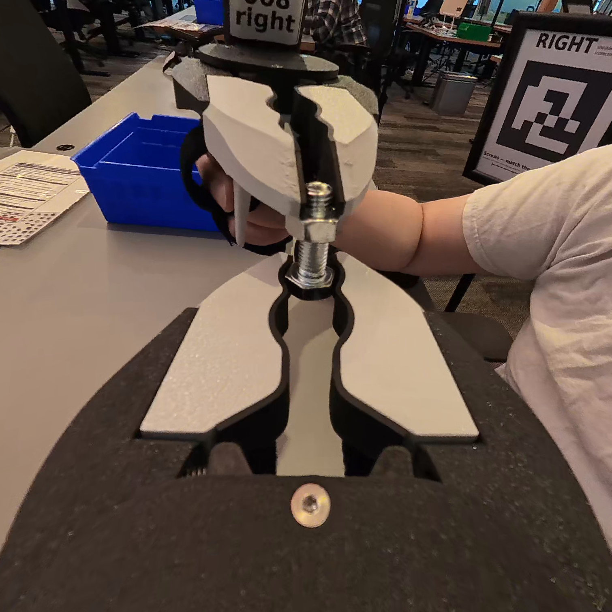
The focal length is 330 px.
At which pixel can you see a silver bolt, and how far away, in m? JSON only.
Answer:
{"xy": [308, 257], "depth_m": 0.107}

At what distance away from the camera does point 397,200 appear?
0.40 metres

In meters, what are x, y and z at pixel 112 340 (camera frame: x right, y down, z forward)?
(-0.205, 0.033, 0.360)

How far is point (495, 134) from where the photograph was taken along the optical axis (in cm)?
65.3

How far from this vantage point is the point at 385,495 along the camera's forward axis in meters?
0.05

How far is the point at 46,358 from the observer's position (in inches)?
13.35

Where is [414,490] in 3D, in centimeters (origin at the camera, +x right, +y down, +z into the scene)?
(1.7, 2.8, 5.4)

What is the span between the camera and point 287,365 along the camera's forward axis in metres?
0.08

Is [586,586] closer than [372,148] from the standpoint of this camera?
Yes

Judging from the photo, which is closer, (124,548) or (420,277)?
(124,548)

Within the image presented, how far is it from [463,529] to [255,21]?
0.22 meters

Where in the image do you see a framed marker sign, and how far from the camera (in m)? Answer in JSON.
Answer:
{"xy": [557, 105], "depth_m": 0.546}

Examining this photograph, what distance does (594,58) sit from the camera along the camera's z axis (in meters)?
0.48

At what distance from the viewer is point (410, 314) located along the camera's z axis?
94mm

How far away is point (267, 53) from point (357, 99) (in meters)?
0.07

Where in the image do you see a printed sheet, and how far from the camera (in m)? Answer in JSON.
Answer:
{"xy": [1, 198], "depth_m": 0.511}

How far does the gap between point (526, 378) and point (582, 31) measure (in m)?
0.58

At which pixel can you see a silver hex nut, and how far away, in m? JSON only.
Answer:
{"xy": [317, 223], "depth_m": 0.095}

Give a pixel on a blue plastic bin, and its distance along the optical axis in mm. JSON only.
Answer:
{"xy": [136, 181], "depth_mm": 440}

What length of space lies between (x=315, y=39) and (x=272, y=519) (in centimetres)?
229.7

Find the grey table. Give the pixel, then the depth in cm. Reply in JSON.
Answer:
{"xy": [52, 308], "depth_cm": 38.1}

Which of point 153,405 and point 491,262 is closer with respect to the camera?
point 153,405

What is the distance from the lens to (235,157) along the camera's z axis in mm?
99
